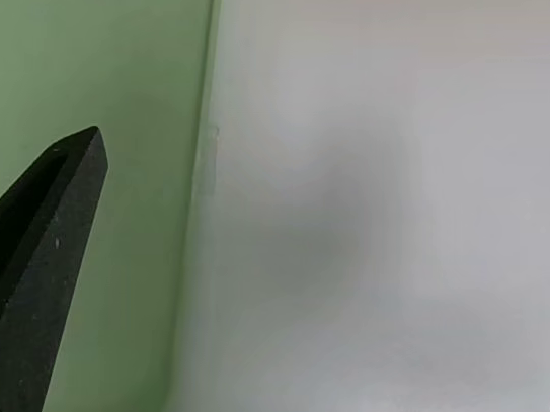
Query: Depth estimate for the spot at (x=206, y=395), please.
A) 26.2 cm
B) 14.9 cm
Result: A)
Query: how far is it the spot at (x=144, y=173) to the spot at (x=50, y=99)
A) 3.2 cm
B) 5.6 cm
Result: B)
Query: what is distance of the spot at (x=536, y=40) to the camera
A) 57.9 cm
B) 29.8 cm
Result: B)
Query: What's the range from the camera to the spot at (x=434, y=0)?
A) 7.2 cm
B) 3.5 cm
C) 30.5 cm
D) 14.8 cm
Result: C)
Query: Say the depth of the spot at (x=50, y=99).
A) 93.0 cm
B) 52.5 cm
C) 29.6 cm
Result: C)
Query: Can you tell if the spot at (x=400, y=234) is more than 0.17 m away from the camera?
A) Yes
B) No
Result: A)
